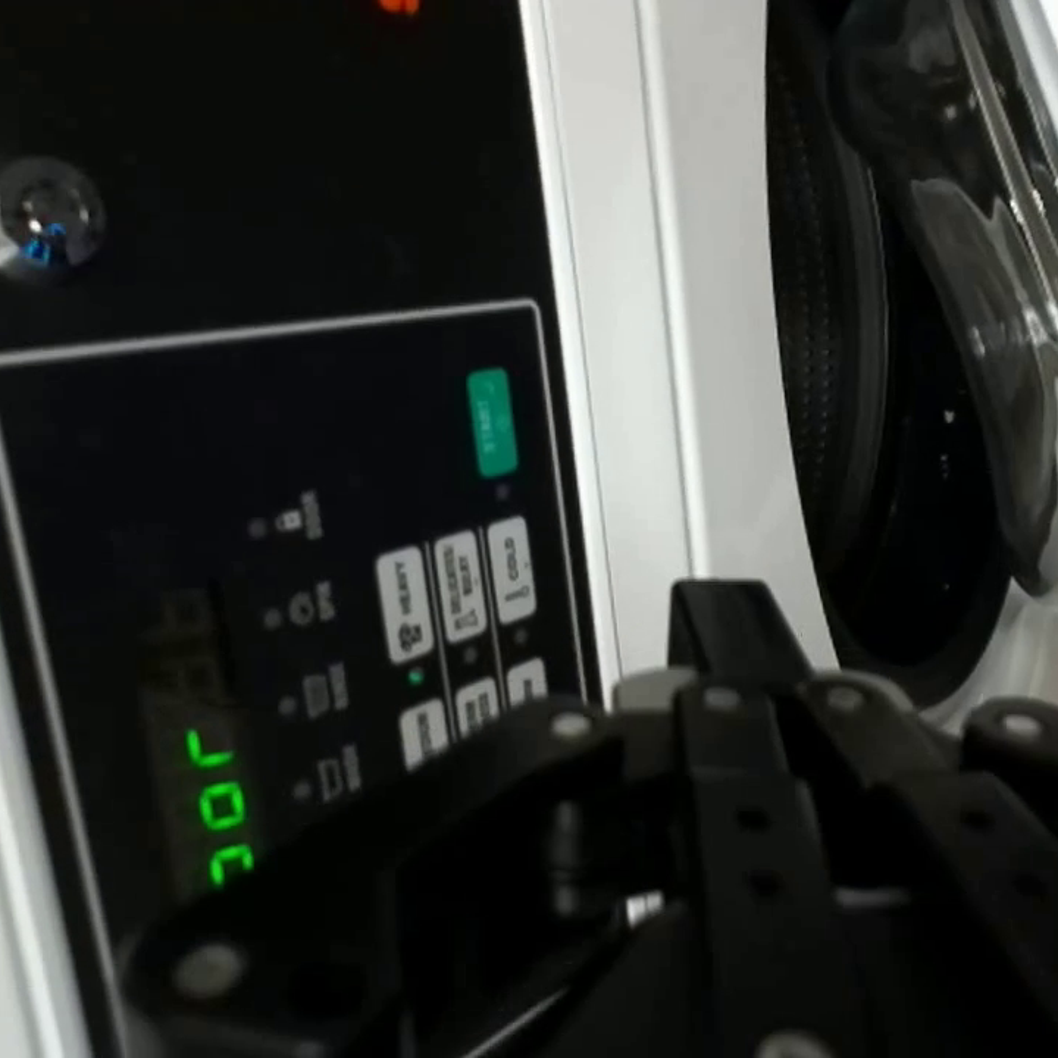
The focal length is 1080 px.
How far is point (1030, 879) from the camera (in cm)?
9.0
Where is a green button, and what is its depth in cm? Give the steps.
Pixel: (490, 391)
Opposite edges: (486, 371), (498, 474)
Span in pixels = sqrt((498 - 486)^2 + (474 - 371)^2) = 104 px
Physical span: about 2.3 cm
Distance = focal length * physical span / span in pixels = 1080 * 2.3 / 104 = 23.9 cm
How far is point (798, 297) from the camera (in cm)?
74.6
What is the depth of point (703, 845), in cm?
9.4
